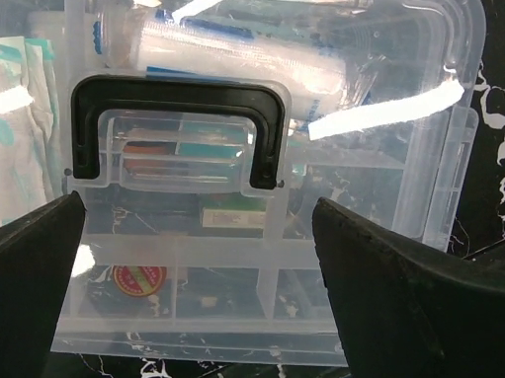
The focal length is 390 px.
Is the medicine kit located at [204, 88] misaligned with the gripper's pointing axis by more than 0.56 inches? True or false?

true

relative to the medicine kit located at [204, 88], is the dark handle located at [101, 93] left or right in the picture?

left

